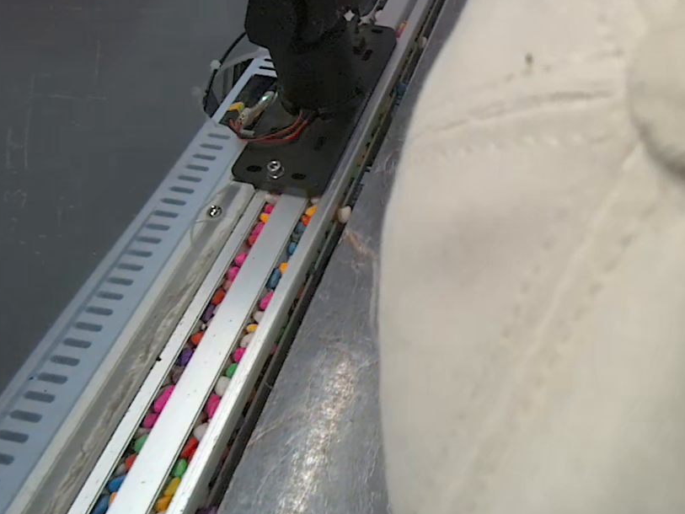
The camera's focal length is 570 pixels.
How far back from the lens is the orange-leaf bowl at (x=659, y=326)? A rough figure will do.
I can't spot any orange-leaf bowl.
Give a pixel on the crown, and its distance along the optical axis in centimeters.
(x=579, y=273), 6 centimeters
